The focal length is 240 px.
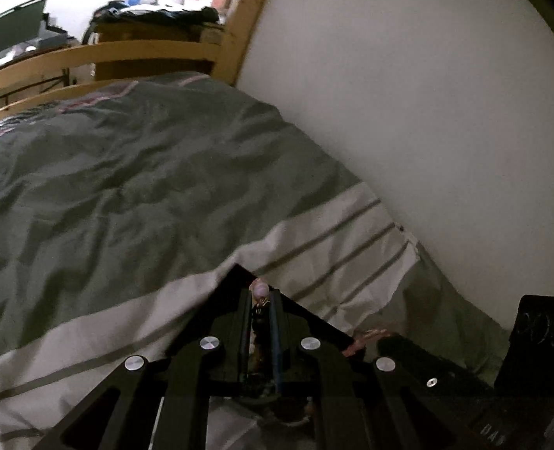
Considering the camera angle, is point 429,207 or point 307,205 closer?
point 307,205

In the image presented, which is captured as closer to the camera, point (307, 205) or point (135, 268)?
point (135, 268)

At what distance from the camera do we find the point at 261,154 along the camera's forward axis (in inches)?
16.86

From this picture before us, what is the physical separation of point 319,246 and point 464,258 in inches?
13.75

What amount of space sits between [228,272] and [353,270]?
21.5cm

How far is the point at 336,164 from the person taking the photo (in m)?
0.452

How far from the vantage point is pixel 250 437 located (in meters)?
0.170

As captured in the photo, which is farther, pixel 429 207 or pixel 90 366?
pixel 429 207

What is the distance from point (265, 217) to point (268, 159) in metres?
0.132

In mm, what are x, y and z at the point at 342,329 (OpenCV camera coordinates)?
(89, 137, 291)

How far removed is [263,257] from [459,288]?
456 mm

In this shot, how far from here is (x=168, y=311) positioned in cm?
22.3

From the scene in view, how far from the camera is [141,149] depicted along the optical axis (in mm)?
365

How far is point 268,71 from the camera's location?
715 millimetres

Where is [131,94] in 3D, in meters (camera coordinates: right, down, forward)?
(-0.326, -0.311, 0.422)

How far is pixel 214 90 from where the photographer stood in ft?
1.636

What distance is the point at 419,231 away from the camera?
0.479m

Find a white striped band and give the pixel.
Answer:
[342, 239]
